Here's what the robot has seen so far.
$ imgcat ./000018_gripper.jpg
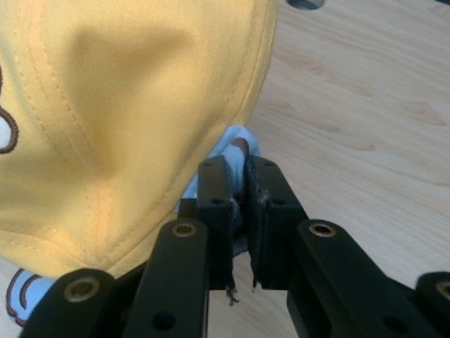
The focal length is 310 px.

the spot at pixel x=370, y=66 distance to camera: 32.6 centimeters.
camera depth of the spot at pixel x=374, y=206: 24.9 centimeters.
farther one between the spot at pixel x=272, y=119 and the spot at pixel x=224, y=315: The spot at pixel x=272, y=119.
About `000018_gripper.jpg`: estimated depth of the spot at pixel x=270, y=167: 10.2 centimeters.
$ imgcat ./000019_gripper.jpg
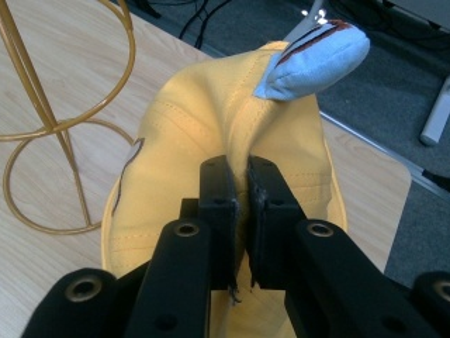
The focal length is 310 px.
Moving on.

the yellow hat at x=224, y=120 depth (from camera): 12.3 centimeters.
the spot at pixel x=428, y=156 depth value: 131.8 centimeters.
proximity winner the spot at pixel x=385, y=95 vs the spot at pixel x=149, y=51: The spot at pixel x=149, y=51.
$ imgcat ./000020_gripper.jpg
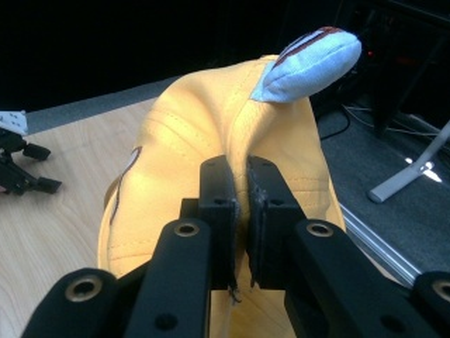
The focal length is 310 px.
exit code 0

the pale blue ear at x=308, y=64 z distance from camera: 9.8 centimeters.
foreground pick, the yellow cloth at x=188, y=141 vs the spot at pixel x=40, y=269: The yellow cloth at x=188, y=141.
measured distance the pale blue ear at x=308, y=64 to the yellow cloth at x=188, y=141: 6.1 centimeters.
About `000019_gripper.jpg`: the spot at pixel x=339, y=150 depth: 45.4 centimeters.
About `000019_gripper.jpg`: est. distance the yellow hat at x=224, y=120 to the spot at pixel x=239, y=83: 1.6 centimeters.
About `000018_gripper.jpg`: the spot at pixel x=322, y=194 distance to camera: 25.1 centimeters.
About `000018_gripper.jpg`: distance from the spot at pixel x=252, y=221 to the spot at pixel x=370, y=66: 30.2 centimeters.
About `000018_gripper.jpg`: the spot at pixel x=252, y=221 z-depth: 9.0 centimeters.
